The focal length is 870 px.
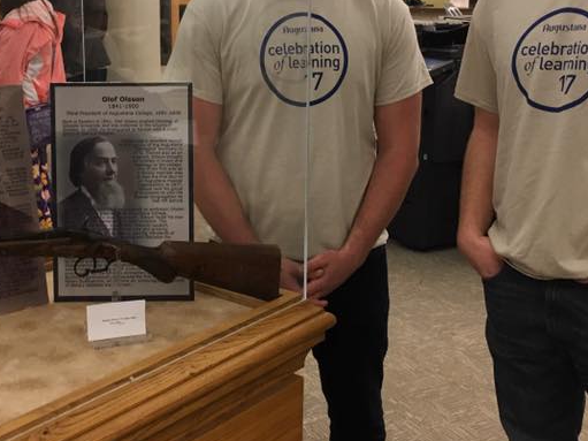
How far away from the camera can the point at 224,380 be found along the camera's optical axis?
1.09 m

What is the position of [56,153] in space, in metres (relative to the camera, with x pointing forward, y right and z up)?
(1.12, -0.31, 0.09)

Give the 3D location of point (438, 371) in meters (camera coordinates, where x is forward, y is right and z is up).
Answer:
(3.03, 0.49, -0.51)

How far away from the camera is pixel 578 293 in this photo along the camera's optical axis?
5.05ft

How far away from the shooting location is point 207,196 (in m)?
1.36

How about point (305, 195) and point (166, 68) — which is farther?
point (305, 195)

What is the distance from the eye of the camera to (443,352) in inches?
125

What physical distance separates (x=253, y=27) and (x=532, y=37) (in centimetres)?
48

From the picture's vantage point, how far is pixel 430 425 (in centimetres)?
268

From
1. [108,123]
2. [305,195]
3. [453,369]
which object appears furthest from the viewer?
[453,369]

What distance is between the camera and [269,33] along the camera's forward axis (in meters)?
1.49

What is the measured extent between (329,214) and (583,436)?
1404mm

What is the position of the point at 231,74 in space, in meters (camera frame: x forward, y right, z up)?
(1.56, -0.11, 0.27)

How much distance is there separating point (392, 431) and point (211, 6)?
168 centimetres

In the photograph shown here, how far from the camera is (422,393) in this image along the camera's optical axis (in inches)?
113

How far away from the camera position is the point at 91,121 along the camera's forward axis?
112cm

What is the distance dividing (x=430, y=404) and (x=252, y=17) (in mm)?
1689

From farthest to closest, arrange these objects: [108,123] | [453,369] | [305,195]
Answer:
[453,369] → [305,195] → [108,123]

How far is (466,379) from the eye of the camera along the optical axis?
2.98 meters

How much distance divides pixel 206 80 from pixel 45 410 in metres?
0.69

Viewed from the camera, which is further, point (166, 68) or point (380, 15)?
point (380, 15)

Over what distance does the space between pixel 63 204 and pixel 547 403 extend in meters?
1.03

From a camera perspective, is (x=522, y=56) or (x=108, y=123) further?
(x=522, y=56)
